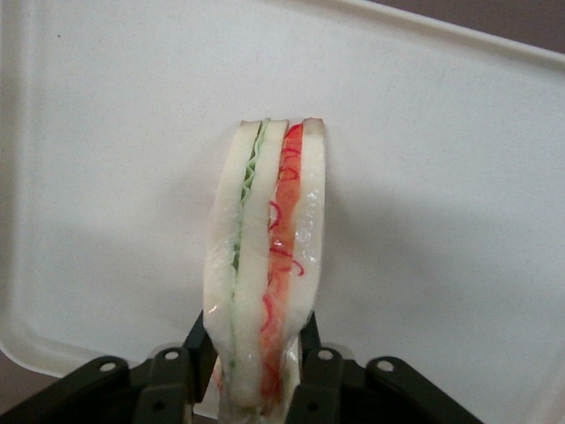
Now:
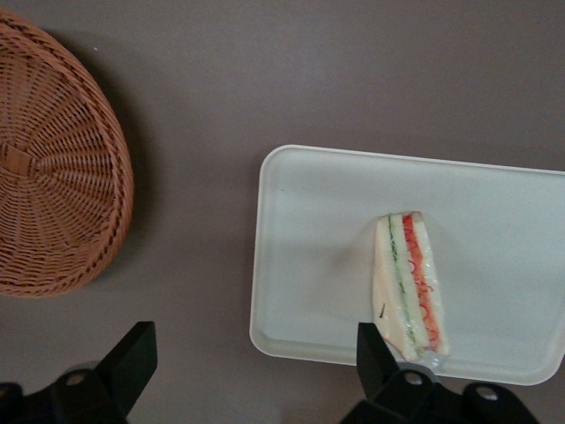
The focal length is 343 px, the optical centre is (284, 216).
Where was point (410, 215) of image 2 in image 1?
[300, 125]
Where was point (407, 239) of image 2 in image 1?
[283, 167]
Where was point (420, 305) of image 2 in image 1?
[264, 299]
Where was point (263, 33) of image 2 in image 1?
out of view
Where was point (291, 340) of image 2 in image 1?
[78, 345]
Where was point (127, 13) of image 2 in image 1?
out of view
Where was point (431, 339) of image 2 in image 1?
[263, 388]
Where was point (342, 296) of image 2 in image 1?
[171, 275]
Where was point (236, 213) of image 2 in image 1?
out of view
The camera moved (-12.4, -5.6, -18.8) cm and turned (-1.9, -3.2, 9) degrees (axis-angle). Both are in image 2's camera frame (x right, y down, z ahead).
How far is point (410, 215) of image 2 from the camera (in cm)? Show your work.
Match in image 1: (300, 125)
Lens distortion: small
Without the rotation = (300, 125) rotated by (1.9, 3.2, -9) degrees = (304, 110)
Parallax in x = 304 - 410 = -106 px
Pixels from centre = 304 - 284 = 20 px
Depth = (focal length * move right - pixels from centre * move ahead) / parallax = (343 * (-12.4) - 20 * (-18.8)) / (-106) = (-4253.2 - (-376)) / (-106) = -3877.2 / (-106) = 36.6 cm
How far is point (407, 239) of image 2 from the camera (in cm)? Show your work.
Match in image 1: (283, 167)
Lens distortion: small
Without the rotation = (283, 167) rotated by (1.9, 3.2, -9) degrees = (294, 155)
Parallax in x = 294 - 407 = -113 px
Pixels from centre = 294 - 284 = 10 px
Depth = (focal length * move right - pixels from centre * move ahead) / parallax = (343 * (-12.4) - 10 * (-18.8)) / (-113) = (-4253.2 - (-188)) / (-113) = -4065.2 / (-113) = 36.0 cm
